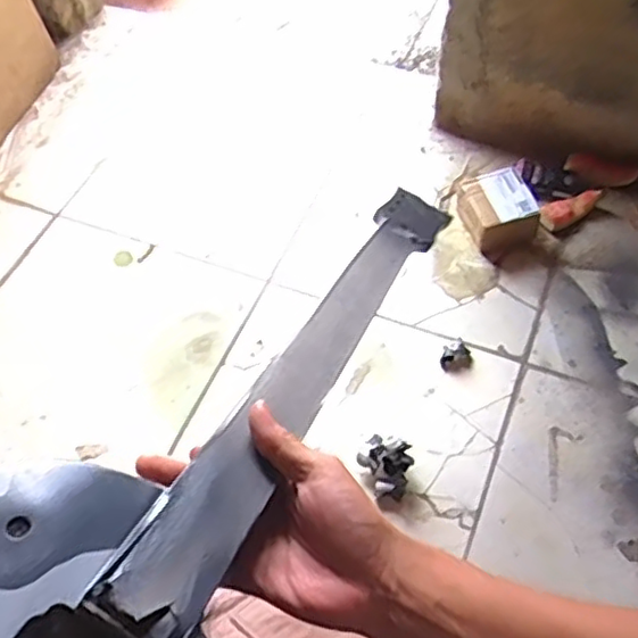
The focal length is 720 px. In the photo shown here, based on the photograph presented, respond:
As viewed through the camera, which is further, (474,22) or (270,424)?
(474,22)

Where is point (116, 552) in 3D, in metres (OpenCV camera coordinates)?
(-0.109, 0.125, 0.397)

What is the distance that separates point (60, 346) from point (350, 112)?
0.652 metres

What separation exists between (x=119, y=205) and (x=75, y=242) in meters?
0.102

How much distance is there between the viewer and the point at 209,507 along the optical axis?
1.410 ft

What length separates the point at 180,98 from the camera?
1.364m

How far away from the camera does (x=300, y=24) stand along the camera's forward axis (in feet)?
4.842

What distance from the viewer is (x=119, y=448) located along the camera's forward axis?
98.3cm

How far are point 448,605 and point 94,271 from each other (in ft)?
2.853

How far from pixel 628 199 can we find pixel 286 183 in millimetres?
553

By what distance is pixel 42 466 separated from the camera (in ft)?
3.165

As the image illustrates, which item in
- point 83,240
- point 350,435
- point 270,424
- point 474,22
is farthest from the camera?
point 83,240

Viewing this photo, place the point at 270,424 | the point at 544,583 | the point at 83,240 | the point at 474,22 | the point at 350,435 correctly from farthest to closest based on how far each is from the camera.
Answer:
the point at 83,240 → the point at 474,22 → the point at 350,435 → the point at 544,583 → the point at 270,424

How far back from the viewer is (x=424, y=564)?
434 millimetres

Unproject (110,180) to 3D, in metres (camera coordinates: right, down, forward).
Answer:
(-0.366, -0.245, 1.259)

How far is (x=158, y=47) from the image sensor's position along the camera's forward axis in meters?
1.432

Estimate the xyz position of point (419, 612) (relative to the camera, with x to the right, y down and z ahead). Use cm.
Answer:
(5.8, 16.9, 42.3)

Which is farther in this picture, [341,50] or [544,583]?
[341,50]

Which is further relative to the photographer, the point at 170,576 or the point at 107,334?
the point at 107,334

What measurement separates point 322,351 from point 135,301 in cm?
62.3

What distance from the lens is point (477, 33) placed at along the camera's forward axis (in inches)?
42.36

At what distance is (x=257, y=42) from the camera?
57.04 inches

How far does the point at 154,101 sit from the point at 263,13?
0.338 metres
